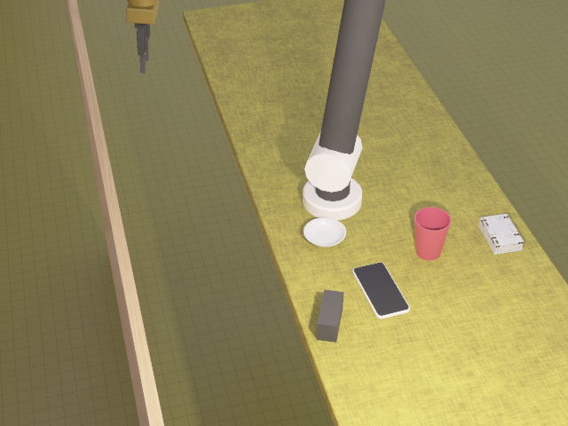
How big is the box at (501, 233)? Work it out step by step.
True size ~ 6.9 cm
Edge pixels: (487, 241), (514, 226)
Size in the image = sqrt((514 - 487)**2 + (241 - 226)**2) = 31 px
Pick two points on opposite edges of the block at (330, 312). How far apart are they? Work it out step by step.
True size ~ 10.0 cm
Edge pixels: (325, 340), (334, 291)
Size in the image = sqrt((334 - 325)**2 + (340 - 291)**2) = 50 px
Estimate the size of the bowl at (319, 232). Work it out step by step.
True size ~ 9.0 cm
Edge pixels: (303, 232), (345, 232)
Size in the image = 345 - 303 = 42 px
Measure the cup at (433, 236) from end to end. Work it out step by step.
True size ~ 10.7 cm
Edge pixels: (433, 208), (433, 259)
Size in the image = 259 - 208 = 51 px
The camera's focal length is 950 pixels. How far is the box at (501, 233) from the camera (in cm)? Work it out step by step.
Distance = focal length * true size / size in the image = 950 * 6.9 / 31 = 211.5 cm
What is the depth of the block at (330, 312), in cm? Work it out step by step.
Distance = focal length * true size / size in the image = 950 * 10.0 / 50 = 190.0 cm
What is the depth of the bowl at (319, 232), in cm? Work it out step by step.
Distance = focal length * true size / size in the image = 950 * 9.0 / 42 = 203.6 cm
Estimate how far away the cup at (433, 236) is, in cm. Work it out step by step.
Distance = focal length * true size / size in the image = 950 * 10.7 / 51 = 199.3 cm
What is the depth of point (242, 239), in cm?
340.2
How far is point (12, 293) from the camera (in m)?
3.196
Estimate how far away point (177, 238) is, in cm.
340.6
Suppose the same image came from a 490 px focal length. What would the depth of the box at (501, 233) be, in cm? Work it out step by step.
Distance = focal length * true size / size in the image = 490 * 6.9 / 31 = 109.1 cm
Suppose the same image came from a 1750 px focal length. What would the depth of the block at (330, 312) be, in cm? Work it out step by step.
Distance = focal length * true size / size in the image = 1750 * 10.0 / 50 = 350.0 cm
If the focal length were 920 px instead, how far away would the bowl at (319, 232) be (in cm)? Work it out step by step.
Distance = focal length * true size / size in the image = 920 * 9.0 / 42 = 197.1 cm
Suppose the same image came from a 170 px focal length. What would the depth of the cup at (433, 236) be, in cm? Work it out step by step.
Distance = focal length * true size / size in the image = 170 * 10.7 / 51 = 35.7 cm
